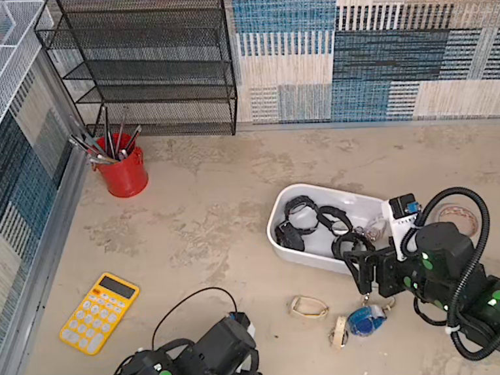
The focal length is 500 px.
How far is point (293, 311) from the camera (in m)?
0.90
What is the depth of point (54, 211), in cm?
114.5
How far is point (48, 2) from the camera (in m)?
0.92
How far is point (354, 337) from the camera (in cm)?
89.5
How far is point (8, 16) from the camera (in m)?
0.93
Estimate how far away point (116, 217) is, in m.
1.07
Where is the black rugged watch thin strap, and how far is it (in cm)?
(302, 213), 106.9 cm
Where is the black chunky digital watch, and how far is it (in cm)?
(287, 236), 96.2 cm
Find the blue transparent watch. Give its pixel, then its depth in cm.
(364, 321), 85.4 cm
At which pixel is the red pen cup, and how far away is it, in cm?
(127, 177), 110.3 cm
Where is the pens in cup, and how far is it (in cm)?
(106, 150), 106.7 cm
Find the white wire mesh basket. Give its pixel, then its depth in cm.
(10, 40), 91.6 cm
